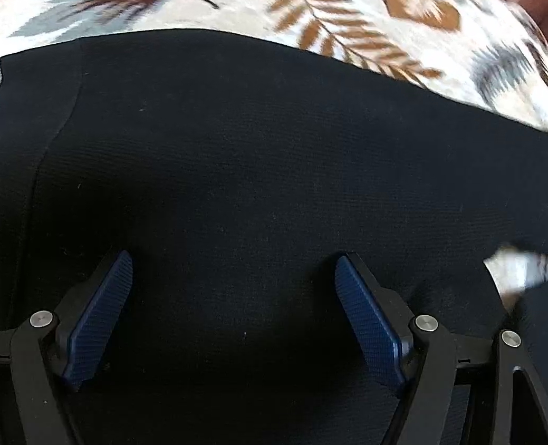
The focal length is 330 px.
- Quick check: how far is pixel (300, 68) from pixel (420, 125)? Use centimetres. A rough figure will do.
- 7 cm
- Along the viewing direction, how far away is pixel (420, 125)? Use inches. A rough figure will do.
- Somewhere near 6 in.
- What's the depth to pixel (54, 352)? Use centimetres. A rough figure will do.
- About 6 cm.
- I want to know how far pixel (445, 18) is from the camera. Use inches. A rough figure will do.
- Looks like 12 in.
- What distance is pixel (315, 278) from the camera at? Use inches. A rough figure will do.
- Maybe 5 in.
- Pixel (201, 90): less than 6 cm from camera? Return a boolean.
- False
